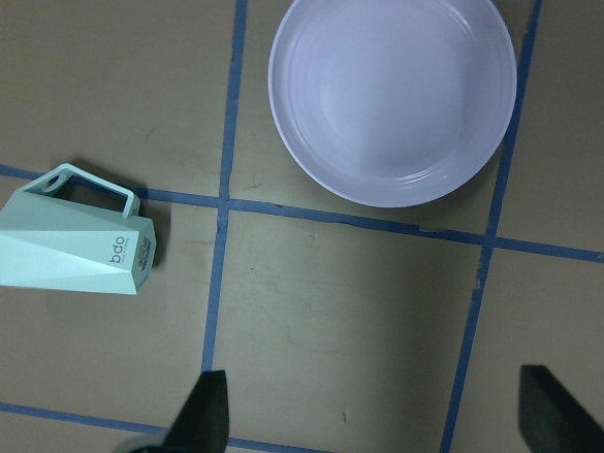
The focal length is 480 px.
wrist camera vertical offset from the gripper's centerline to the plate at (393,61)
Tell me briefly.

Just 15 centimetres up.

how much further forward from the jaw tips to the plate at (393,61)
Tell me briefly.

Close to 26 centimetres.

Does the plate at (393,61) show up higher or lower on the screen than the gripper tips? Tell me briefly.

The plate at (393,61) is higher in the photo.

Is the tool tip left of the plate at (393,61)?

Yep.

